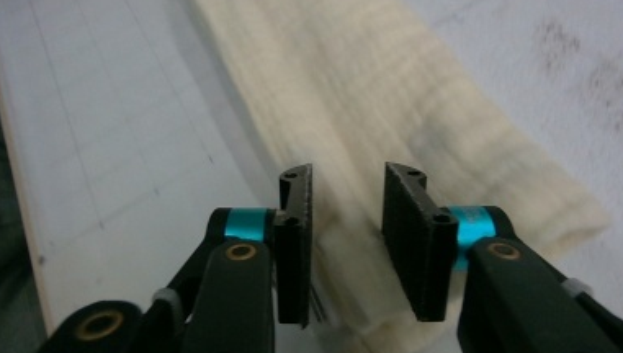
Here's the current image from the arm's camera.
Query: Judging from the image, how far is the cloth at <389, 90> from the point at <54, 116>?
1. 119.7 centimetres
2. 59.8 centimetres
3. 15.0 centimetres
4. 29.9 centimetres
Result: 3.
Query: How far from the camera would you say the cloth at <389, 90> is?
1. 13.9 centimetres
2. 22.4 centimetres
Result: 1.
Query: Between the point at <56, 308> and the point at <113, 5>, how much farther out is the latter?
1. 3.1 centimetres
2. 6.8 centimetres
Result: 2.
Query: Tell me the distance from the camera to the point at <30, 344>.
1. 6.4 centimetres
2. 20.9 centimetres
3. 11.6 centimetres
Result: 2.
